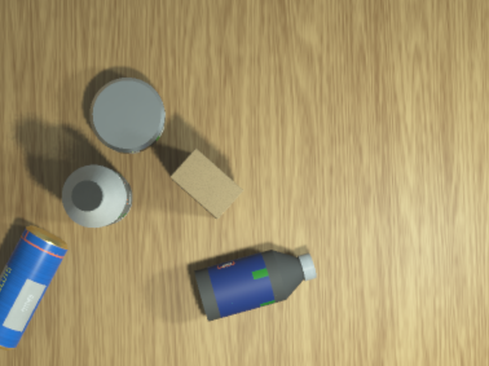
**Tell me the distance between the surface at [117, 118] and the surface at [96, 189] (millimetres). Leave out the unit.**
153

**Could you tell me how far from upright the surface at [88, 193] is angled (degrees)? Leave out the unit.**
90

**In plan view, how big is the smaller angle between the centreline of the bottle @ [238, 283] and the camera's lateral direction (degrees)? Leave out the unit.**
16

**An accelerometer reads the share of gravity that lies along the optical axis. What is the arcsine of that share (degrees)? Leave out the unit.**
86

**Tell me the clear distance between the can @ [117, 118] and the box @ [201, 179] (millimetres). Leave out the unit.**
43

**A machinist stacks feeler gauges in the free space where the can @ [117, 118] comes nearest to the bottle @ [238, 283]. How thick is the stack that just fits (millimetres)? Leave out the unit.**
149

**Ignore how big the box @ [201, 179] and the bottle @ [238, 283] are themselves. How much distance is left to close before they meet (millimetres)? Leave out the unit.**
50

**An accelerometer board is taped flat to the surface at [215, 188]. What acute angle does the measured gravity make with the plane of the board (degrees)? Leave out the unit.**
90

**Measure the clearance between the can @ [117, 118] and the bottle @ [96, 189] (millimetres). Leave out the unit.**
22

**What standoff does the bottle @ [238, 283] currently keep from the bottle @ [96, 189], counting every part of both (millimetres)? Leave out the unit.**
100

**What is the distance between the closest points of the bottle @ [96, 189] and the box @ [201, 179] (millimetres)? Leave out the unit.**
48

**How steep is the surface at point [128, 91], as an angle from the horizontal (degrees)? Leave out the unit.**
0

